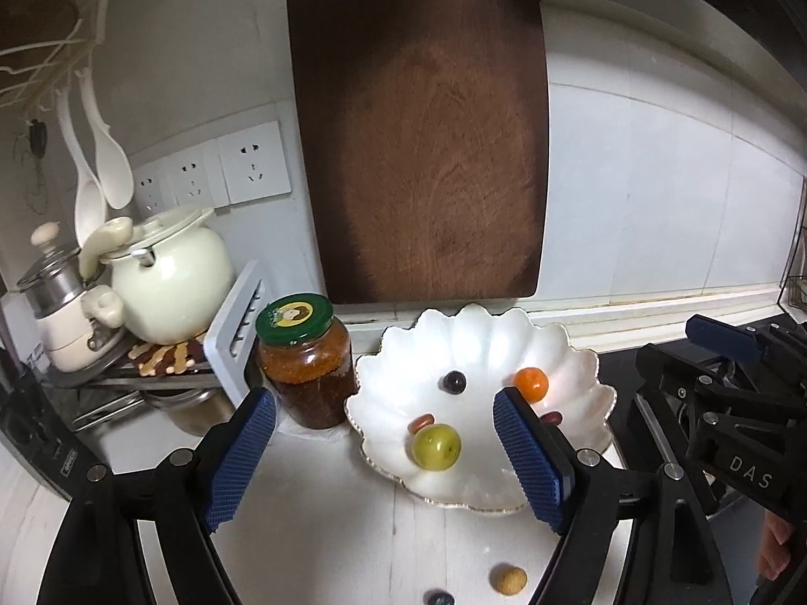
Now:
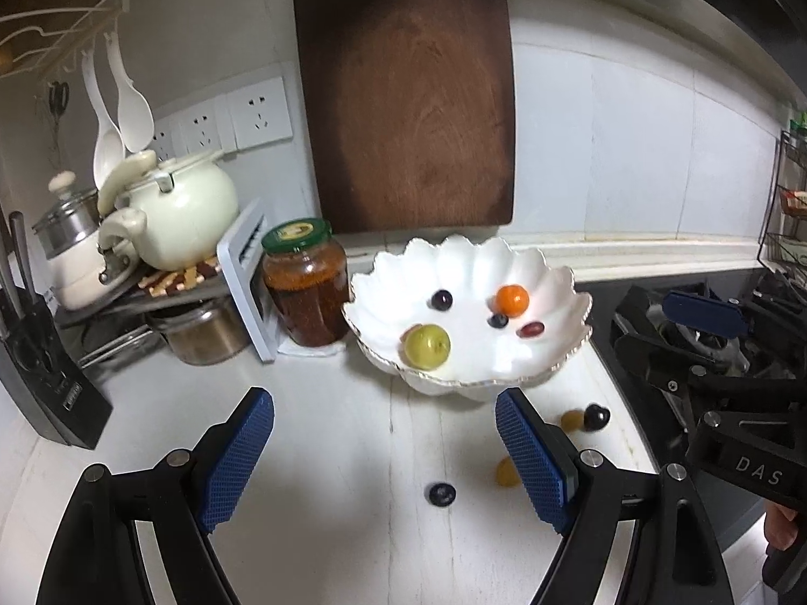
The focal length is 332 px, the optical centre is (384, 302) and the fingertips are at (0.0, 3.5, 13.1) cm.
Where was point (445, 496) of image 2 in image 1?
out of view
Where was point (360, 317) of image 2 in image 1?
[364, 411]
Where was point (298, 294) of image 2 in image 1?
[297, 387]
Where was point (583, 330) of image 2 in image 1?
[606, 435]
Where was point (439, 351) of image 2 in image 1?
[449, 456]
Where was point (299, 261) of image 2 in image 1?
[297, 353]
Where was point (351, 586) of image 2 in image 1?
out of view
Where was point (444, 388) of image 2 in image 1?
[451, 508]
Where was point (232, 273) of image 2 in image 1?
[221, 367]
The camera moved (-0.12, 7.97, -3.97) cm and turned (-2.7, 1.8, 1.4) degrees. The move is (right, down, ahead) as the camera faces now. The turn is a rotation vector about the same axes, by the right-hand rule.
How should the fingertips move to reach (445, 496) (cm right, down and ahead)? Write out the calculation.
Same point in image 1: out of view, so can't triangulate
Estimated depth ≈ 23.3 cm
Right of the camera ≈ 4.9 cm
Down from the camera ≈ 15.7 cm
From the fingertips = (right, down, depth) - fingertips = (4.9, 15.7, 23.3) - (0.0, 3.5, 13.1) = (4.9, 12.2, 10.2) cm
Would the fingertips close on that exact spot? no
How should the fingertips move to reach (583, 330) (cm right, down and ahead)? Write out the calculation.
Same point in image 1: (606, 435)
Lens distortion: too large to triangulate
Estimated depth ≈ 29.5 cm
Right of the camera ≈ 20.5 cm
Down from the camera ≈ 2.9 cm
From the fingertips = (right, down, depth) - fingertips = (20.5, 2.9, 29.5) - (0.0, 3.5, 13.1) = (20.5, -0.6, 16.4) cm
Would the fingertips close on that exact spot? no
